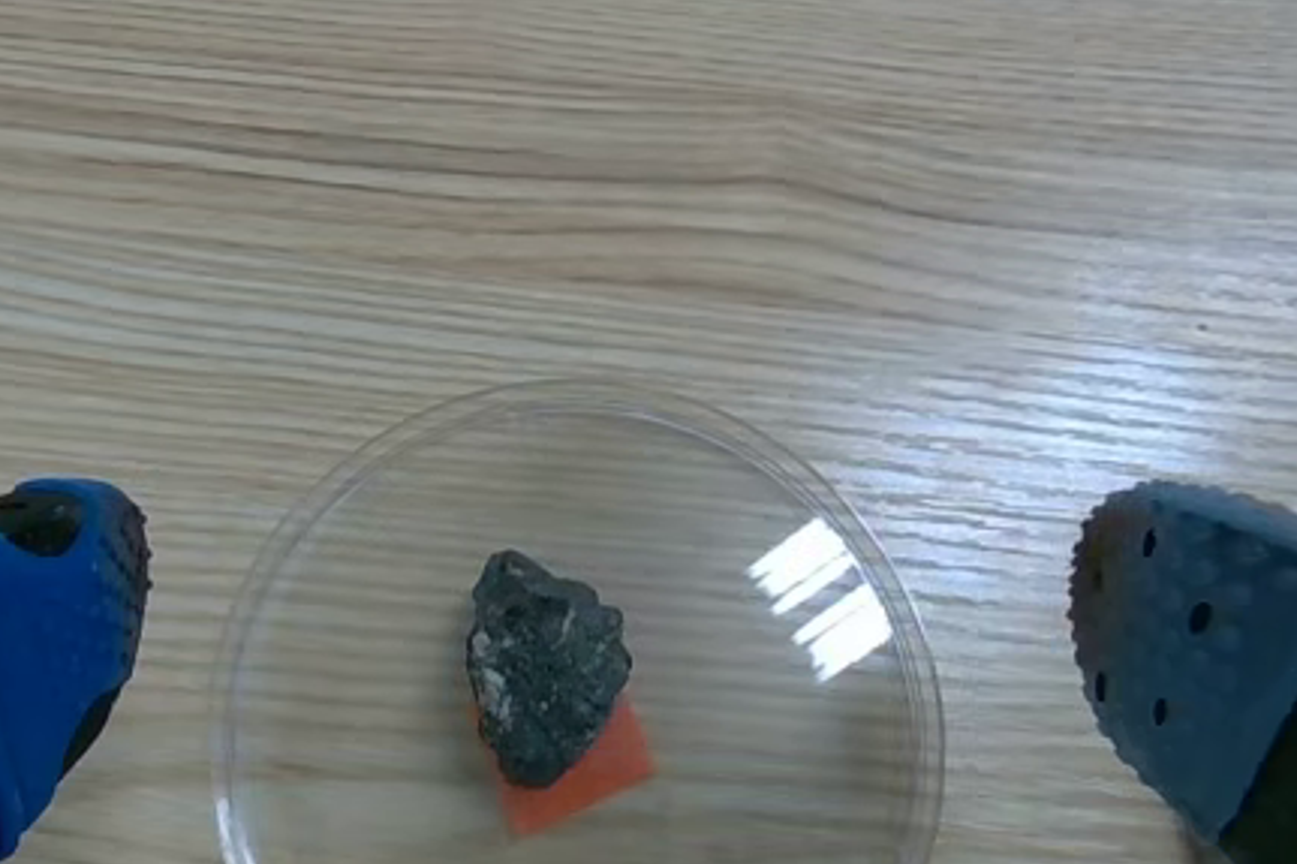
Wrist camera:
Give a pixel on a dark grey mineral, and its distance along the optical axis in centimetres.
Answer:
549,663, 15.5 centimeters
